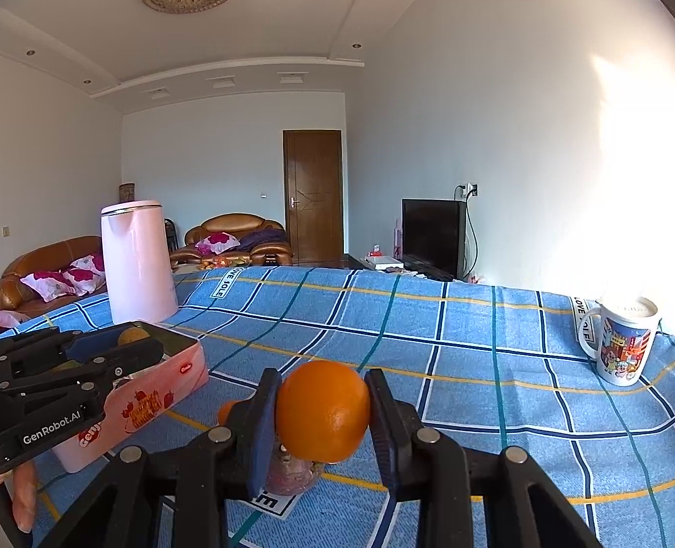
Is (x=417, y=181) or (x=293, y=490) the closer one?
(x=293, y=490)

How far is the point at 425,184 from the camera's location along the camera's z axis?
220.6cm

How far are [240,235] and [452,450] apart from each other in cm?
398.1

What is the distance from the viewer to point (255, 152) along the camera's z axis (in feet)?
13.40

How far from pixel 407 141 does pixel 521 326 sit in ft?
7.89

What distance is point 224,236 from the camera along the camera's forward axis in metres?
3.57

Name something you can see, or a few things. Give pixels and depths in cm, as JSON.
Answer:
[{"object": "pink box", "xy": [155, 393], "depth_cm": 22.8}]

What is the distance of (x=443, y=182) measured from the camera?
1.93 meters

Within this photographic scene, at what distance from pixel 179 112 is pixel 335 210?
2.92m

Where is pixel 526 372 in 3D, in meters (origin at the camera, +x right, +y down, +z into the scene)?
(0.224, 0.109, 0.289)

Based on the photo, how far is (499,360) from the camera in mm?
325

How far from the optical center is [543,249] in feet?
3.70

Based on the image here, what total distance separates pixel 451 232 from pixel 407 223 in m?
0.60

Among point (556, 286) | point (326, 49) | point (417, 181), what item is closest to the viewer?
point (556, 286)

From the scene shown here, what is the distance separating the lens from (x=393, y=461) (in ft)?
0.21

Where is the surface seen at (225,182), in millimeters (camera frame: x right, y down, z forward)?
(-1610, -1369, 4050)

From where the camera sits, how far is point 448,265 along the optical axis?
5.530 ft

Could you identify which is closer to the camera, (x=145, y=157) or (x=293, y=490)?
(x=293, y=490)
